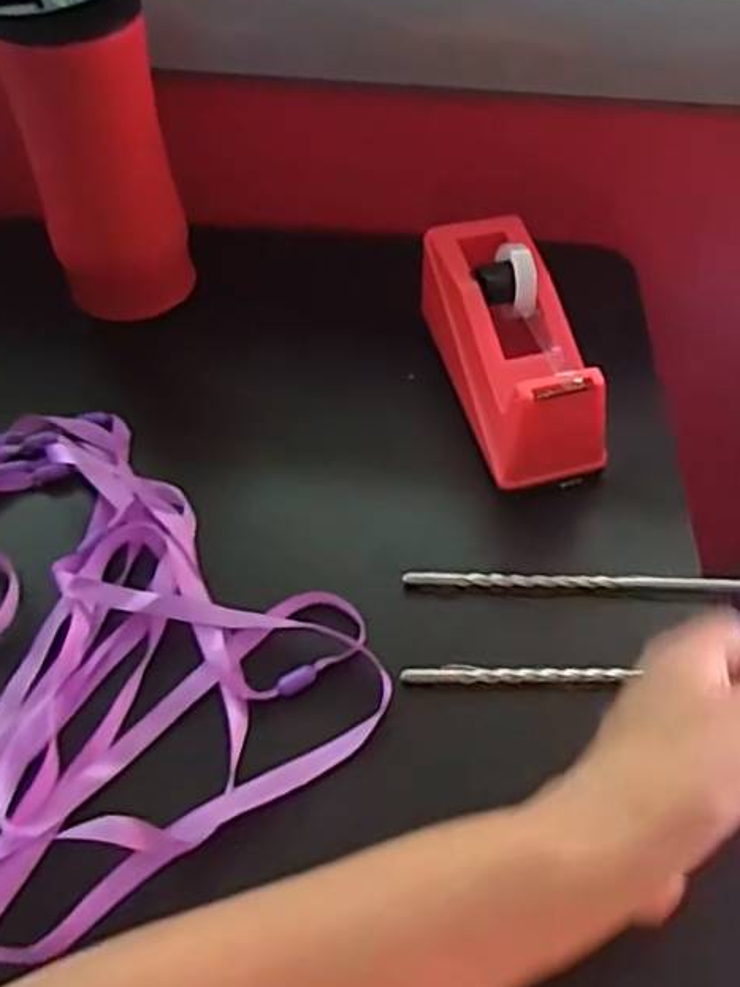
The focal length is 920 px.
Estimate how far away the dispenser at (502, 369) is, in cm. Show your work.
Edge pixels: (460, 222), (569, 479)
Physical size ~ 15.1 cm
Apparent size = sqrt((569 - 460)**2 + (479 - 222)**2) = 279 px
Depth = focal length * physical size / apparent size = 920 * 15.1 / 279 = 49.8 cm
